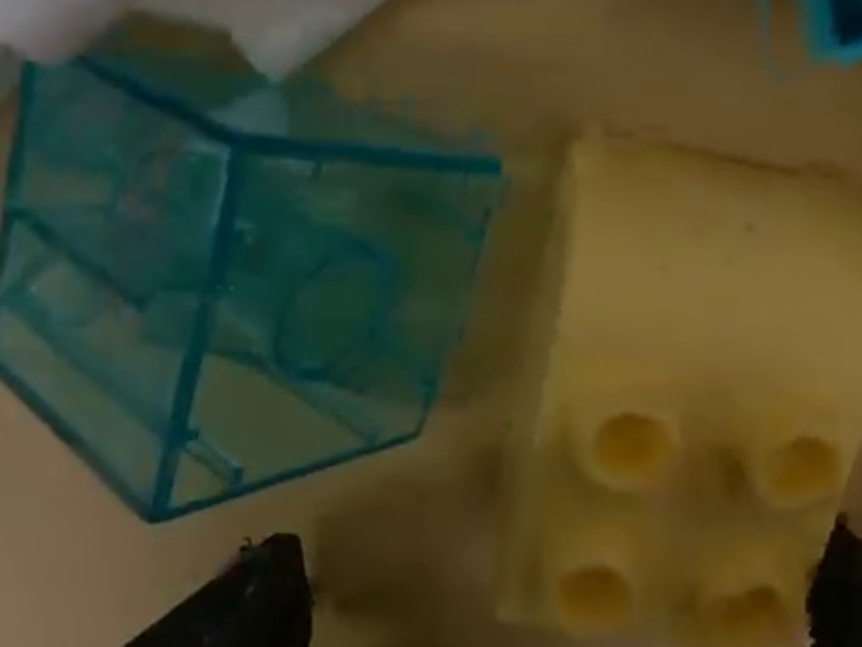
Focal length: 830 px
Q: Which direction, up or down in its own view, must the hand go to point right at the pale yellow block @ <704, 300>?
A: up
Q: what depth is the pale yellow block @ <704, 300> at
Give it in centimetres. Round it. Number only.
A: 7
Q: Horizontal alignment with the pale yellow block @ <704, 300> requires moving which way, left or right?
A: right
